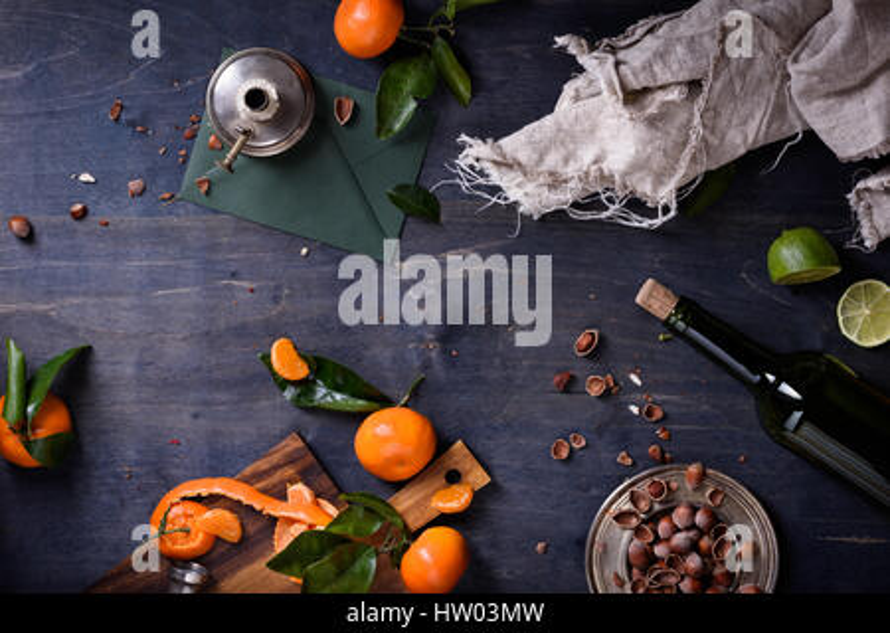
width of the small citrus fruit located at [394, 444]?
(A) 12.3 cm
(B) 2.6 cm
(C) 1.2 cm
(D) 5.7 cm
(D)
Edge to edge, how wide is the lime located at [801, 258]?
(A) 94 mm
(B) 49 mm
(B)
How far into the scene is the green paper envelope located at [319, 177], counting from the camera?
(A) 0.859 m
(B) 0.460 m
(A)
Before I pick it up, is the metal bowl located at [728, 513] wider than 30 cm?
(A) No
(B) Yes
(A)
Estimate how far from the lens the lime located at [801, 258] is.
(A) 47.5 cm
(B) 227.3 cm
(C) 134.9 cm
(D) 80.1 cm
(D)
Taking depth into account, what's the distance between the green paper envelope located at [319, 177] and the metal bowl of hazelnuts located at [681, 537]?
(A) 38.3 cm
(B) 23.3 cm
(A)
